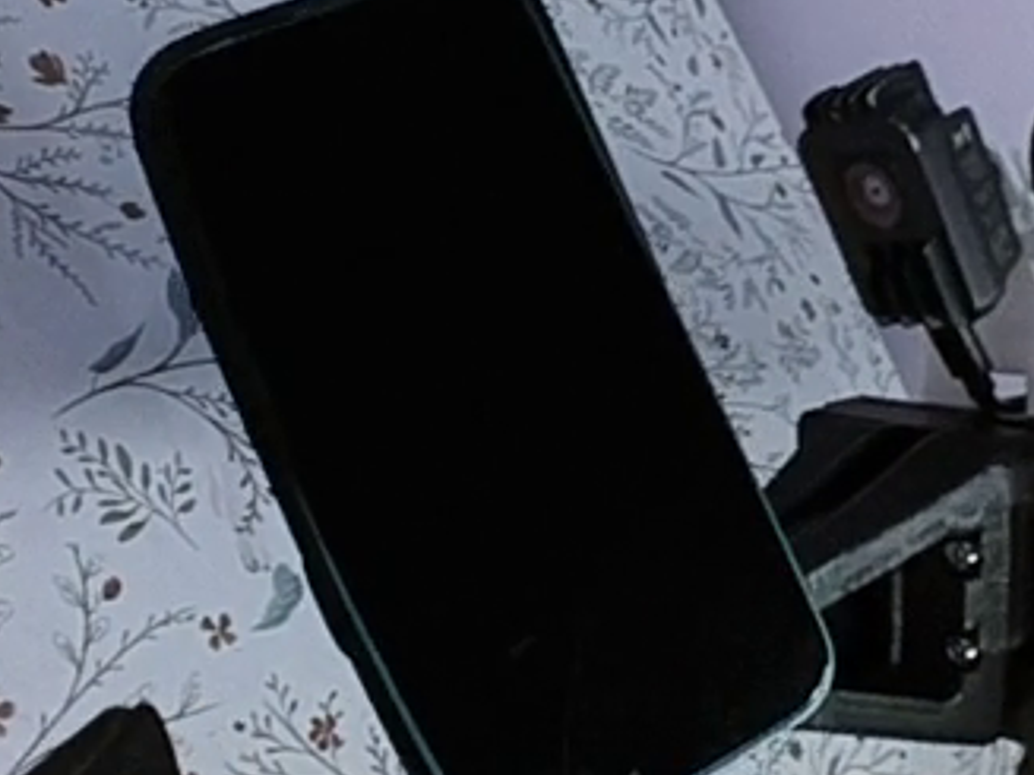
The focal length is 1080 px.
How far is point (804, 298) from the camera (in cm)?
73.9
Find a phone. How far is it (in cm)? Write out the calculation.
Location: (558, 593)
Opposite edges: (277, 491), (674, 310)
Apparent span = √((674 − 277)² + (491 − 310)²) = 436 px
True span ≈ 7.2 cm
Distance from the camera = focal length × true span / apparent span = 1080 × 7.2 / 436 = 17.8 cm
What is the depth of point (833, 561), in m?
0.191
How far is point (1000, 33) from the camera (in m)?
0.800
